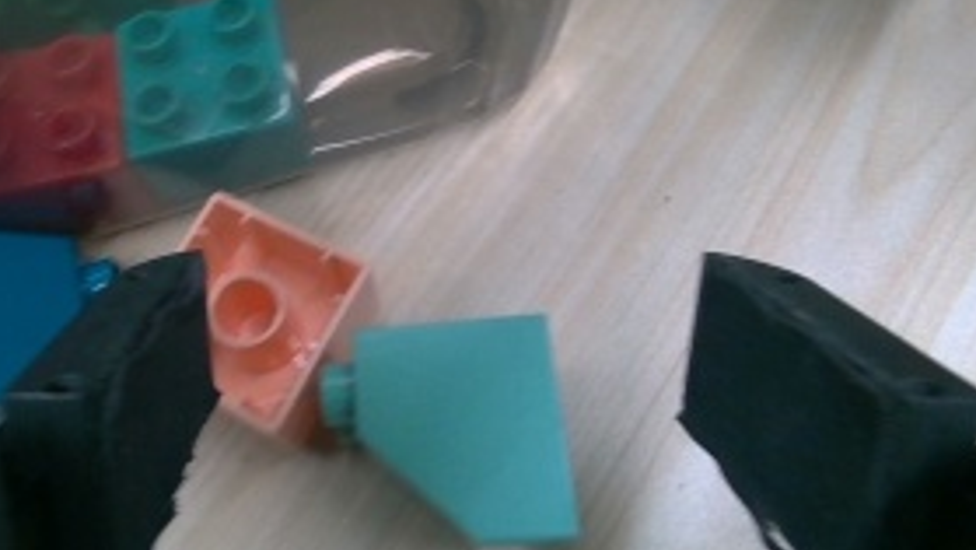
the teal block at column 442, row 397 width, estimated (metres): 0.028
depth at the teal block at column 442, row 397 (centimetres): 10.9
